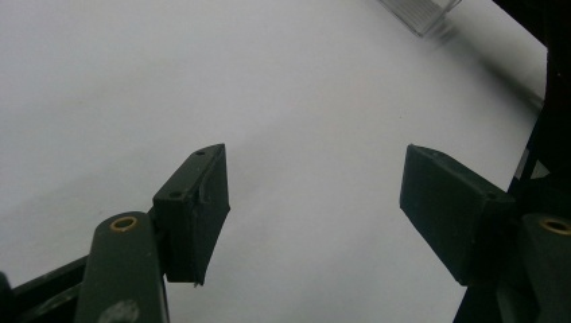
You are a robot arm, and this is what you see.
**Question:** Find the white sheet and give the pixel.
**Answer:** (x=303, y=101)

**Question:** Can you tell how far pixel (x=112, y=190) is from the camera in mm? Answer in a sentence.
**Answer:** Pixel (x=112, y=190) has a depth from the camera of 151 millimetres.

